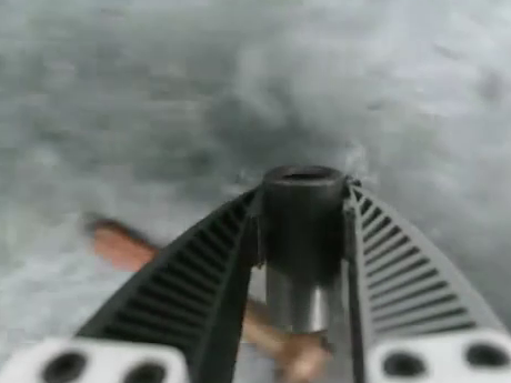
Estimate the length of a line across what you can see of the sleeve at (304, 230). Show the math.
Actual size ≈ 3.8 cm
Endpoints: (304, 167), (304, 332)
Size in pixels = 332 - 167 = 165 px
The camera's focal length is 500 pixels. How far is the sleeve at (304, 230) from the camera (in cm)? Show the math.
Distance from the camera = focal length × actual size / size in pixels = 500 × 3.8 / 165 = 11.5 cm
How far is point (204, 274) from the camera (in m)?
0.098
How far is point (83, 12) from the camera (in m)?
0.134
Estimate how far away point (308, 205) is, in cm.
11.1
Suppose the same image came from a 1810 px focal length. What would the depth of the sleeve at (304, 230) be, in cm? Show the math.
Distance from the camera = focal length × actual size / size in pixels = 1810 × 3.8 / 165 = 41.7 cm
